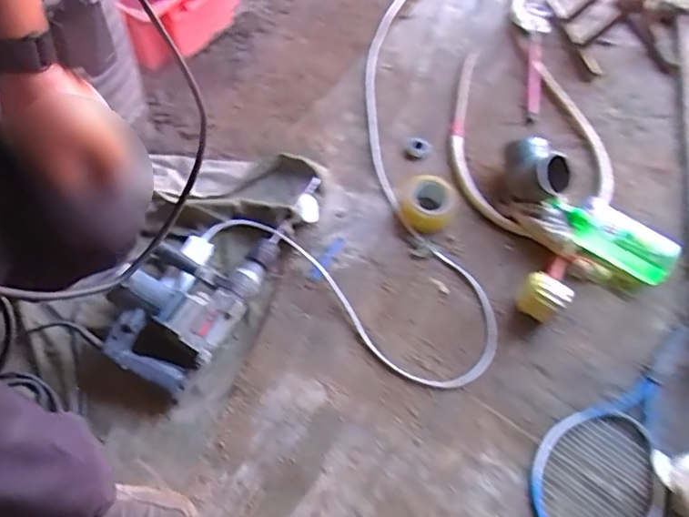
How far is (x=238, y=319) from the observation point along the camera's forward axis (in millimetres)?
1123

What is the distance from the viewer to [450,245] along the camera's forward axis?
4.150 feet

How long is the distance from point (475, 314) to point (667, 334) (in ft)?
1.26

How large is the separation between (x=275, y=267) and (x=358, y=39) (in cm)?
71.0

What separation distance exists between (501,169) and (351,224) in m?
0.37

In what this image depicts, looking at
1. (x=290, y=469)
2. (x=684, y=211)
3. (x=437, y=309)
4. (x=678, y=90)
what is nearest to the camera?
(x=290, y=469)

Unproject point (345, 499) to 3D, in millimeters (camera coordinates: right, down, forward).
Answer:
(1, 409, 1018)

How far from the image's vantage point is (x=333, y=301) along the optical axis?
119.7cm

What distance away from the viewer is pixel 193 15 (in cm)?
145.4

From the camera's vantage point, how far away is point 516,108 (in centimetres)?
147.1

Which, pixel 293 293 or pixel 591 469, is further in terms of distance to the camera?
pixel 293 293

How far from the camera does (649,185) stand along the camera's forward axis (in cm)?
138.0

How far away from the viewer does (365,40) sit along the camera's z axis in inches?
61.40

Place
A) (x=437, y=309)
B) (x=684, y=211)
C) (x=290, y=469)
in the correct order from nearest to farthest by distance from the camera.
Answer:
(x=290, y=469)
(x=437, y=309)
(x=684, y=211)

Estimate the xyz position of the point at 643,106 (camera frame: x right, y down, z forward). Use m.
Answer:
(0.740, -0.376, 1.488)

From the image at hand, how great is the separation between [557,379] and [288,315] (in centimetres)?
52.6

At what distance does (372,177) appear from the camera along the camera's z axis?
1.36 m

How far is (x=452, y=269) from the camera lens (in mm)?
1244

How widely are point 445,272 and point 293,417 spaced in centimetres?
42.7

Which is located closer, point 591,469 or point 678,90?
point 591,469

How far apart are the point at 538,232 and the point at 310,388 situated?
22.78 inches

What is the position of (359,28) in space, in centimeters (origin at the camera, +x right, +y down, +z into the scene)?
(3.8, -60.9, 158.8)

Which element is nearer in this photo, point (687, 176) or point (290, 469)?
point (290, 469)
